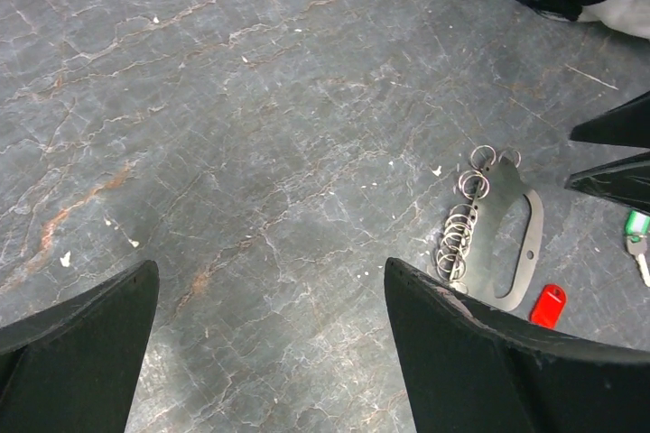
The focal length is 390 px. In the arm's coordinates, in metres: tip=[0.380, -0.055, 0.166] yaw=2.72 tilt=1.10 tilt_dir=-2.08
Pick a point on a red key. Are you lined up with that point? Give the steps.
Red key: pixel (551, 302)
Spot straight below the gripper: (235, 284)
Error right in the image ≈ 0.284 m
Error up in the image ≈ -0.016 m
Image right, in the arm's axes = (cos(yaw), sin(yaw)) = (cos(2.72), sin(2.72)) = (-0.912, 0.409)
Image up, in the arm's axes = (-sin(yaw), cos(yaw)) = (-0.409, -0.912)
Move = error right × image right + error up × image up = 0.284 × (-0.912, 0.409) + (-0.016) × (-0.409, -0.912) = (-0.252, 0.131) m
New position = tip + move = (0.380, -0.055) + (-0.252, 0.131) = (0.128, 0.076) m
Distance to move = √((-0.252)² + 0.131²) = 0.284 m
Lined up (within 0.02 m)? 0.284 ≥ 0.02, so no
